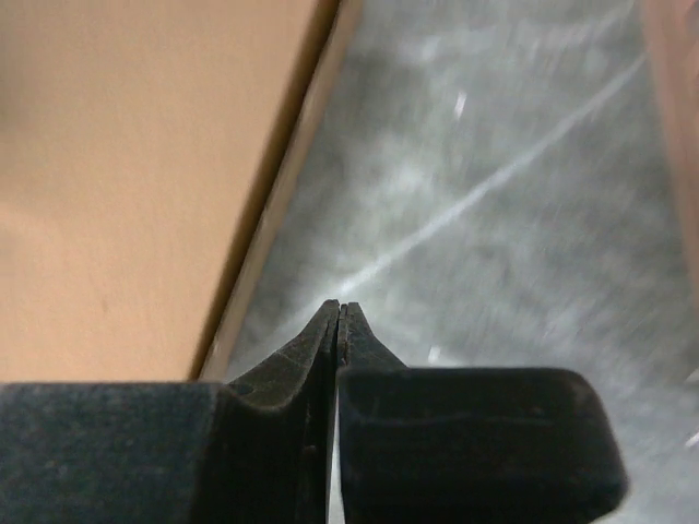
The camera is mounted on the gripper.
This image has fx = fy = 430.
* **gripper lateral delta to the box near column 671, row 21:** right: 11.6 centimeters
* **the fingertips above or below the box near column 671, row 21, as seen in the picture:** below
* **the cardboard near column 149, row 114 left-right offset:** left: 5.8 centimeters
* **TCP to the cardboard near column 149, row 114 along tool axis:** 3.0 centimeters
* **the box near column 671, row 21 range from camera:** 15.3 centimeters
